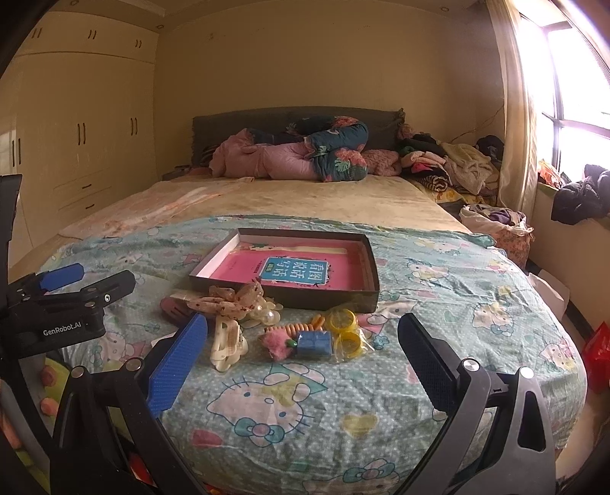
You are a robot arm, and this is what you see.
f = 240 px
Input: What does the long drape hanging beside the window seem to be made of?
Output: Fabric
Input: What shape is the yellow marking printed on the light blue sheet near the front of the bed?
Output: Heart
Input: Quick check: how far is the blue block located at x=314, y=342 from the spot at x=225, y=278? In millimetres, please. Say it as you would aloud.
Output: two hundred twenty-four millimetres
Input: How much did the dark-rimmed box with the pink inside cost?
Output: Can't tell from the photo
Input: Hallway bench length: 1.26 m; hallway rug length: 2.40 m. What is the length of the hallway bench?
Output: 1.26 m
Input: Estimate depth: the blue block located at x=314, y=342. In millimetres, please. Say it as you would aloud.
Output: two hundred sixty-five millimetres
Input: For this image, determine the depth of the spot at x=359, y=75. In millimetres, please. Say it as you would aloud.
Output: one thousand eight hundred seventy-eight millimetres
